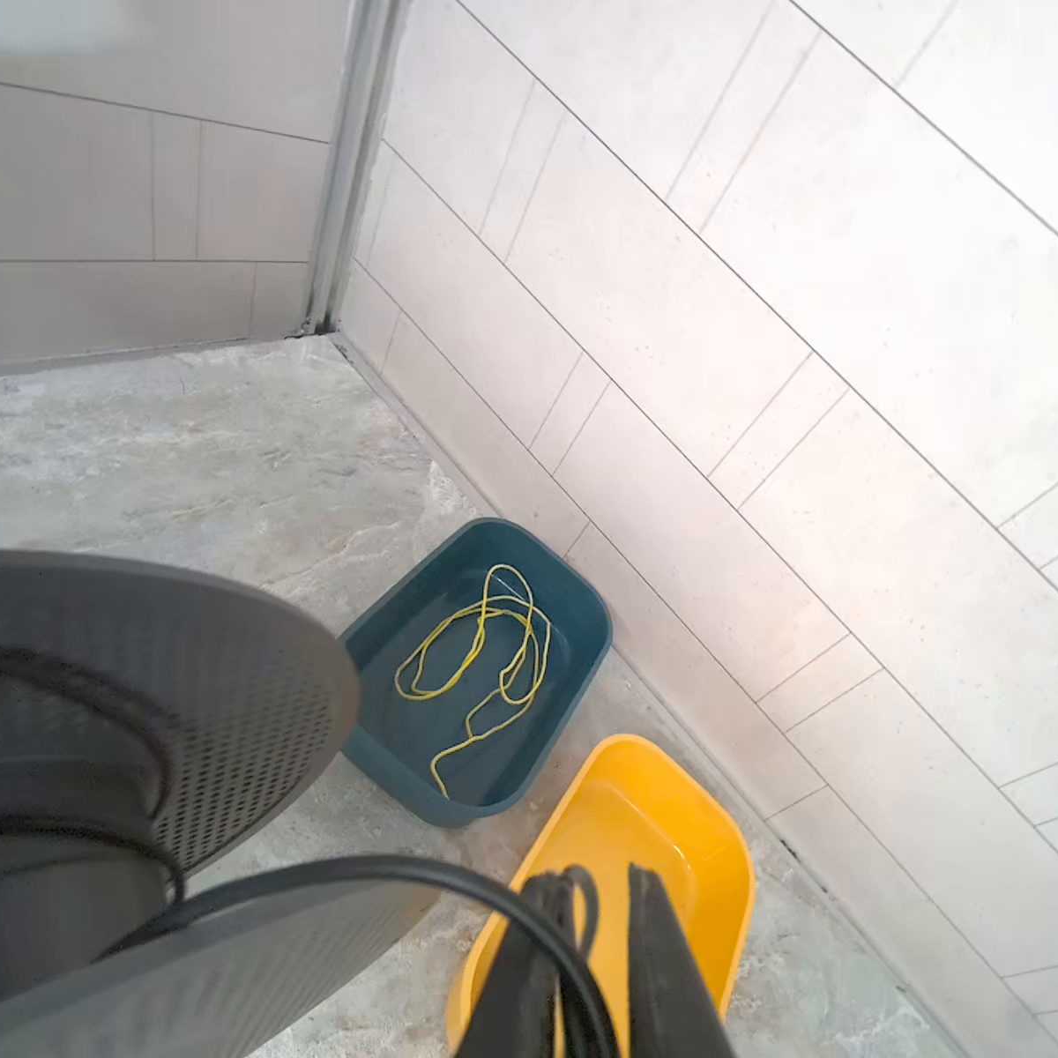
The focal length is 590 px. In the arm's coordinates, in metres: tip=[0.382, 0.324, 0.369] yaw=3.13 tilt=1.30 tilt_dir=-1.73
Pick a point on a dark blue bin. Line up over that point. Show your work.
Dark blue bin: at (404, 733)
Where the gripper would land: below the image
Error right in the image ≈ 0.018 m
Error up in the image ≈ 0.213 m
Image right, in the arm's axes = (cos(yaw), sin(yaw)) = (cos(3.13), sin(3.13)) = (-1.000, 0.012)
Image up, in the arm's axes = (-sin(yaw), cos(yaw)) = (-0.012, -1.000)
Move = error right × image right + error up × image up = 0.018 × (-1.000, 0.012) + 0.213 × (-0.012, -1.000) = (-0.021, -0.213) m
Goal = tip + move = (0.382, 0.324) + (-0.021, -0.213) = (0.361, 0.111) m
Distance to move = √((-0.021)² + (-0.213)²) = 0.214 m
Lined up already (within 0.02 m)? 0.214 ≥ 0.02, so no
